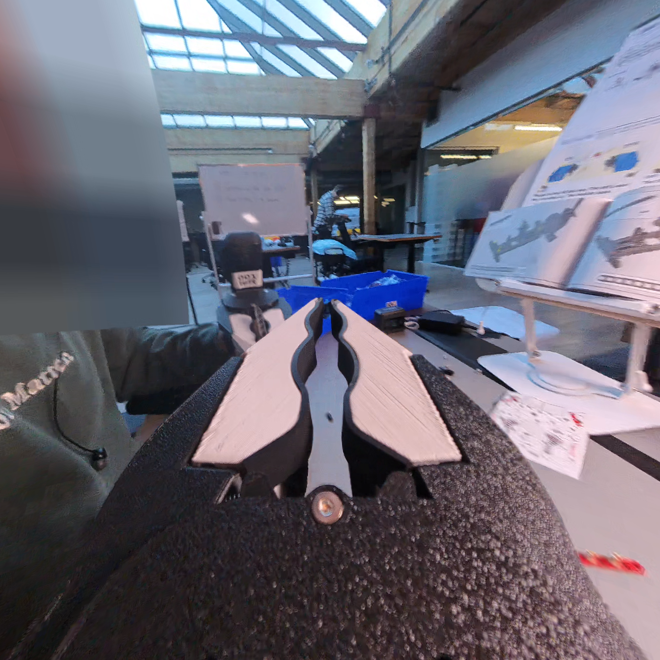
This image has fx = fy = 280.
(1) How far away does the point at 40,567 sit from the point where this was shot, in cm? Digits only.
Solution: 21.6
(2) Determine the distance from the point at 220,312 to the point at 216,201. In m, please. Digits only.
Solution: 2.467
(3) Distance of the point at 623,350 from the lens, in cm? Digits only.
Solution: 193.5
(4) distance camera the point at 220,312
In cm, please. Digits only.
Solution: 34.6
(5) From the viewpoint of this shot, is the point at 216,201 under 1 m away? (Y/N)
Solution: N
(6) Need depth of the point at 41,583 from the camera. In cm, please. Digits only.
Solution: 21.5
